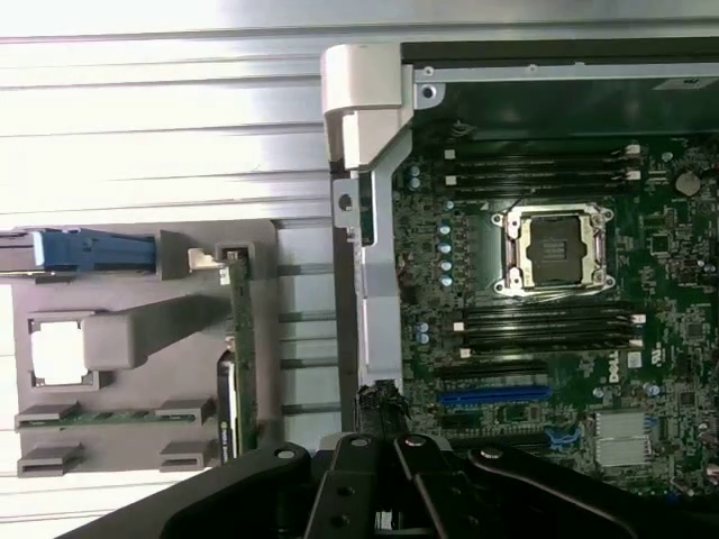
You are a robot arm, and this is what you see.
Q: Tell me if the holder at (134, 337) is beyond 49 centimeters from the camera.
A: No.
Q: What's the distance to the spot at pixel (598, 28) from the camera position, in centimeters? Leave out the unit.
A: 36.9
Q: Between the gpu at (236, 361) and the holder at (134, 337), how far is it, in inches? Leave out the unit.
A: 3.0
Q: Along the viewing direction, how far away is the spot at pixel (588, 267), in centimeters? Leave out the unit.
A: 35.9
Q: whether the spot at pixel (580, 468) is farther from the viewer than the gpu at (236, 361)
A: Yes.
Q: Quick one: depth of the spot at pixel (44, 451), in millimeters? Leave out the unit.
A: 354
